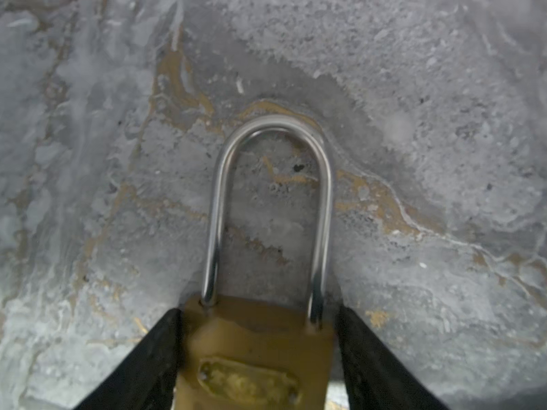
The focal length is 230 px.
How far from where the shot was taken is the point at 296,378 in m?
0.09

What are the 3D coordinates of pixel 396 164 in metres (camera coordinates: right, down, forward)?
(0.050, -0.016, 0.096)

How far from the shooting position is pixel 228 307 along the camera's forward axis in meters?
0.09

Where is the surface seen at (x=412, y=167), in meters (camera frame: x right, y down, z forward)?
(0.056, -0.015, 0.096)

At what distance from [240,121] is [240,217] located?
3.7cm

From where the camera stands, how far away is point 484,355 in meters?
0.11

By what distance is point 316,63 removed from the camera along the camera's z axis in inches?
3.56

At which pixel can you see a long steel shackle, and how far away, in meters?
(272, 124), 0.092 meters

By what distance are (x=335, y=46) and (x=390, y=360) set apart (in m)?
0.10

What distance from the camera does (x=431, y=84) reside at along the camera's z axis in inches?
3.68

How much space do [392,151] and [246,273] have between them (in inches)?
3.01

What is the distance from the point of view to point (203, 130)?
0.299 ft

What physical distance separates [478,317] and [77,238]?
17.2 cm

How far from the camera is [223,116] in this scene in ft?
0.30

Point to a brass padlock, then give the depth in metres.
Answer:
[251,354], 0.085 metres

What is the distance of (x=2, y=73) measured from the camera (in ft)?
0.28
